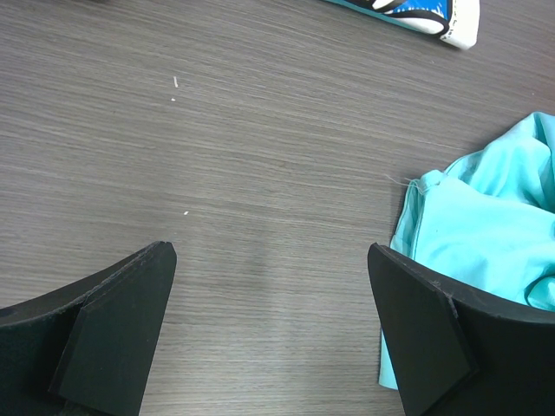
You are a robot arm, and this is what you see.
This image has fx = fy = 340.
What is the distance between the camera and point [481, 247]?
[A] 31cm
[B] 48cm
A
Point [211, 153] nearer to the lens than point [100, 276]?
[A] No
[B] Yes
A
For this image, is the camera closer to point [399, 159] or not, when compared with point [244, 382]?
[A] No
[B] Yes
A
distance camera point [51, 156]
[A] 261cm
[B] 26cm
[C] 121cm
[D] 56cm
B
From the viewpoint of this shot, is point [20, 46] under 10cm away?
[A] Yes
[B] No
B
